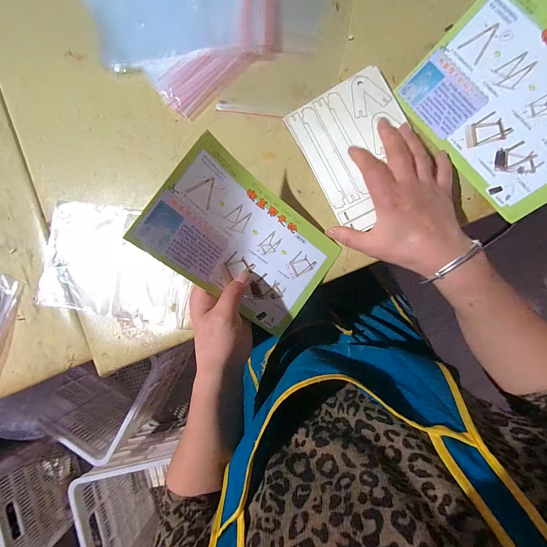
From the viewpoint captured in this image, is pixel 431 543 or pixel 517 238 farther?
pixel 517 238

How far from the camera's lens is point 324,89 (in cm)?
34.8

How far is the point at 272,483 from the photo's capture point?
0.718 ft

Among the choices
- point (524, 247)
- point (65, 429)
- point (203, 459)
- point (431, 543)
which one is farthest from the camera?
point (524, 247)

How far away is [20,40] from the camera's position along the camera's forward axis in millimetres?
431

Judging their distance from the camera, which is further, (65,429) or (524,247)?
(524,247)

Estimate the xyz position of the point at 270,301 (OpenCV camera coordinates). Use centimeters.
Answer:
(-0.3, 3.5, 32.6)

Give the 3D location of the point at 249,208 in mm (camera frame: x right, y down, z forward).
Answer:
(-28, -76, 306)

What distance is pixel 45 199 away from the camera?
0.402m

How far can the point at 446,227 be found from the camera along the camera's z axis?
268 mm

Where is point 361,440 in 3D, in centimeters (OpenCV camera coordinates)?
(7.6, 14.3, 22.4)

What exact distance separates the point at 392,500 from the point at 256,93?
0.452 metres

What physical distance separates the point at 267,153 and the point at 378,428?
337 millimetres

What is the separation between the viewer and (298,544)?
17.3cm

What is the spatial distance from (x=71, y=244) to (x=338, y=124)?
418 mm

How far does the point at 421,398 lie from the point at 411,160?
0.808 feet

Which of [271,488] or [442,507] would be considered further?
[271,488]

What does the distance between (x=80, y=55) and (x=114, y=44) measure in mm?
66

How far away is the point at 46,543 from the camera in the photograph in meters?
1.006

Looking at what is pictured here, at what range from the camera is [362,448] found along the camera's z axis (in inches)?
8.41

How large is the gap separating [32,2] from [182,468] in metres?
0.747

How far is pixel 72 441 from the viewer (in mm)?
908

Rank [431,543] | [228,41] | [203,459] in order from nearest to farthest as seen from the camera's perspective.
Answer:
[431,543], [203,459], [228,41]
